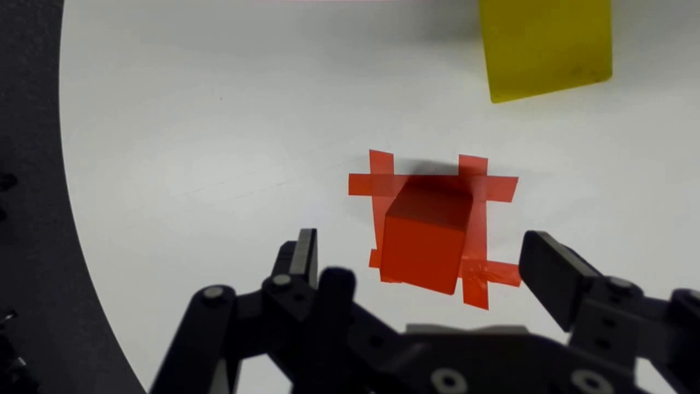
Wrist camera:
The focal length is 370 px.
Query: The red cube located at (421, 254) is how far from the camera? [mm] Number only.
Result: 226
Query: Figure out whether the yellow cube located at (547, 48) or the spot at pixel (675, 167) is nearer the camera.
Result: yellow cube located at (547, 48)
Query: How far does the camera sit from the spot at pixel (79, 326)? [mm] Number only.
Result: 2402
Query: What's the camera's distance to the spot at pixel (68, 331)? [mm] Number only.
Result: 2492
